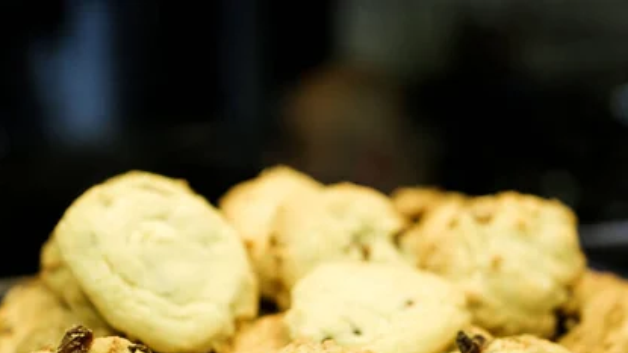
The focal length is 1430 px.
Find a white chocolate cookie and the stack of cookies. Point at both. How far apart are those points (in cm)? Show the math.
White chocolate cookie: at (158, 262), depth ≈ 51.3 cm
Stack of cookies: at (333, 337), depth ≈ 50.3 cm
Difference in the image plane ≈ 6.8 cm
Depth difference = 51.3 - 50.3 = 1.0 cm
Distance = √(difference in the image plane² + depth difference²) = √(6.8² + 1.0²) = 6.9 cm
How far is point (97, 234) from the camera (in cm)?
50.9
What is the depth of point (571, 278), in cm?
56.6
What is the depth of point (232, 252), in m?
0.534
